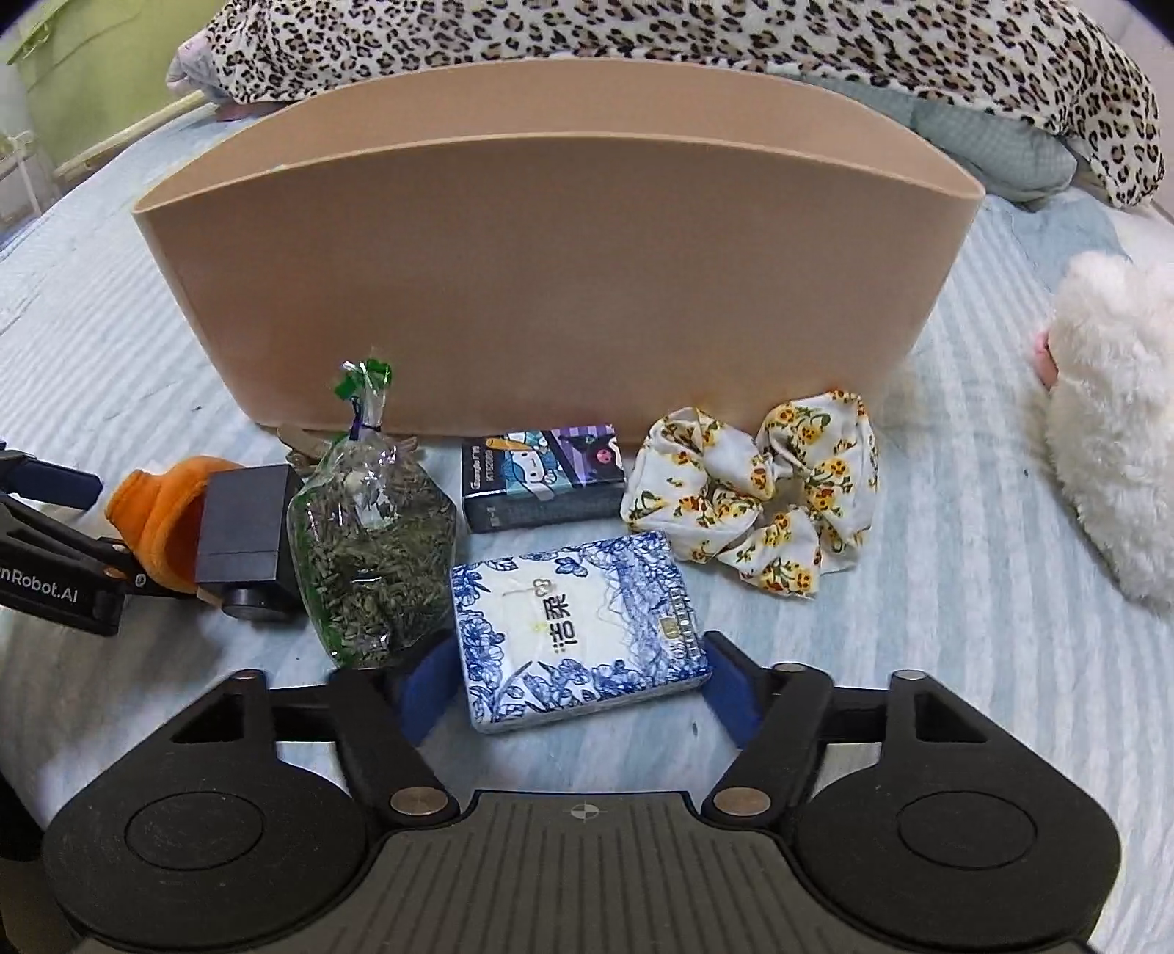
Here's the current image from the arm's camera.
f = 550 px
I'm trying to figure out if the cartoon card box at <543, 473> or the blue-and-white tissue pack at <579, 624> is closer to the camera. Which? Answer in JSON. -> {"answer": "blue-and-white tissue pack"}
how far away is the floral scrunchie at <763, 483> from the camera in this shot
Use mm. Answer in JSON. -> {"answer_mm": 164}
Is the blue-and-white tissue pack at <579, 624>'s width under 32 millimetres? Answer in JSON. -> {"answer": false}
